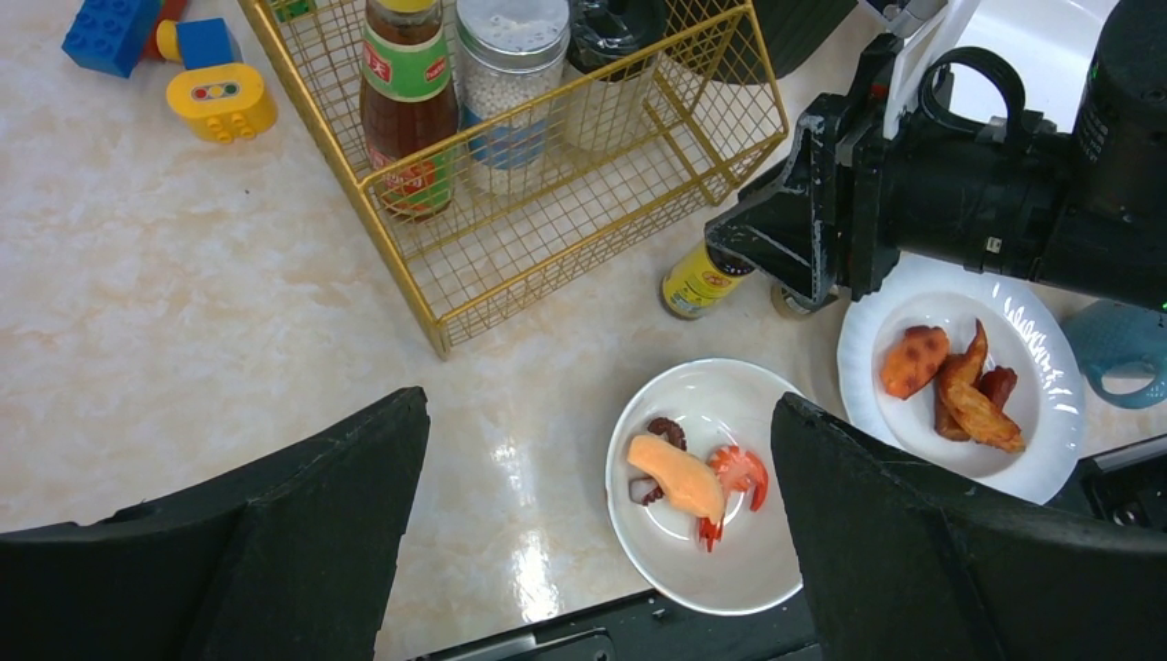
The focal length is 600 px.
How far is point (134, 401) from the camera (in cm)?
38.7
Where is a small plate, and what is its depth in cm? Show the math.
Location: (933, 295)
Edge pixels: (845, 317), (1083, 417)
Size in the image = sqrt((1083 - 845)^2 + (417 - 317)^2) = 258 px
True size ≈ 20.6 cm
Distance = focal length * true size / size in the image = 600 * 20.6 / 258 = 47.9 cm
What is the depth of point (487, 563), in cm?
40.1
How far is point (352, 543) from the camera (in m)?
0.11
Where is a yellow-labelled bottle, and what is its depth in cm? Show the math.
Location: (706, 274)
Edge pixels: (681, 259), (720, 298)
Size in the image = sqrt((720 - 681)^2 + (298 - 259)^2) = 55 px
True size ≈ 3.8 cm
Distance = focal length * true size / size in the image = 600 * 3.8 / 55 = 41.5 cm
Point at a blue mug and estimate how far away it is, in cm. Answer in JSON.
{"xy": [1116, 333], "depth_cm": 46.0}
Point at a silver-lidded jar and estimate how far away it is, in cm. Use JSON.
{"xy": [512, 30], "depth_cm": 28.4}
